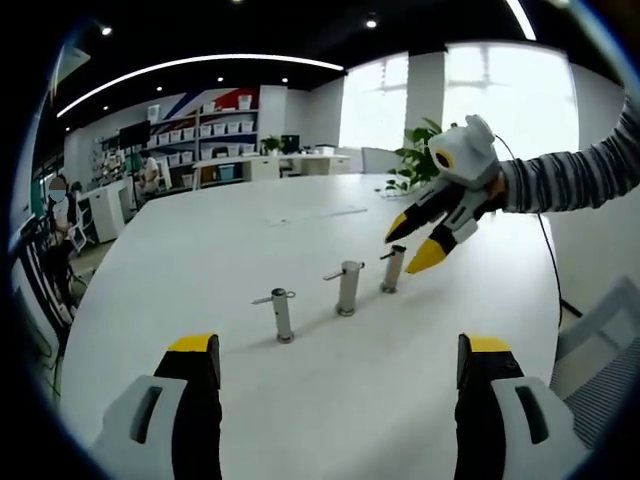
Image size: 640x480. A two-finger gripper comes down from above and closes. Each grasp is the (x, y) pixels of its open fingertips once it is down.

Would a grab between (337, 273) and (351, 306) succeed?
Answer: Yes

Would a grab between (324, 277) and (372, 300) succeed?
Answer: Yes

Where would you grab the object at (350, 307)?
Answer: [[307, 289], [375, 285]]

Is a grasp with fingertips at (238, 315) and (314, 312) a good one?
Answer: Yes

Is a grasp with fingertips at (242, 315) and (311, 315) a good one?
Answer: Yes

